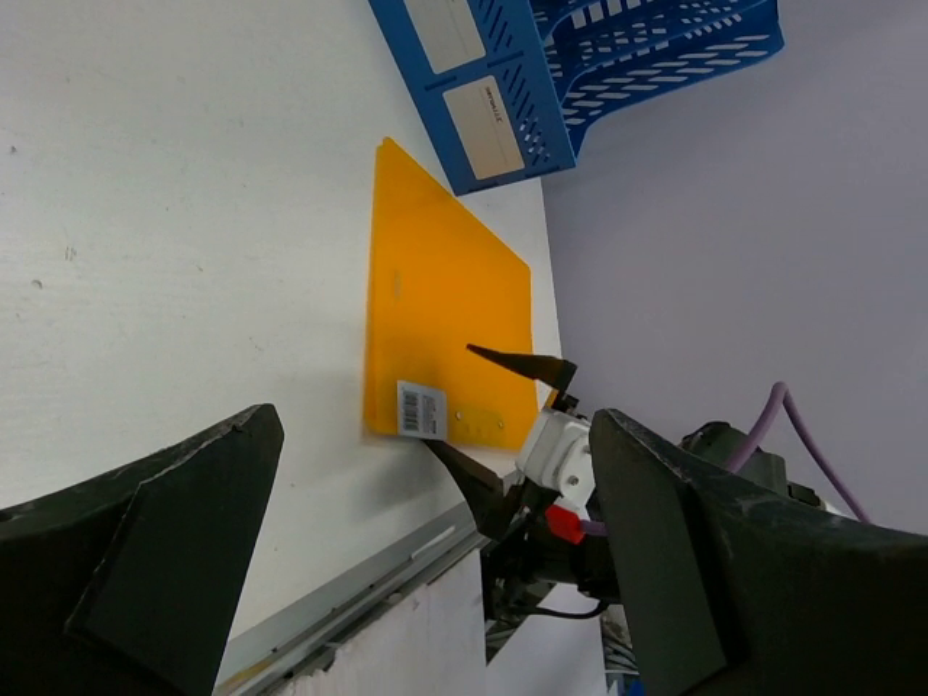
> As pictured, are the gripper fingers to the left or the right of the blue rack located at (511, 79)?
left
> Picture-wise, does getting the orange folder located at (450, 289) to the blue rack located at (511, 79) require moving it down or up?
up
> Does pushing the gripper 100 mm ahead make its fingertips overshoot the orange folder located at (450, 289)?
no
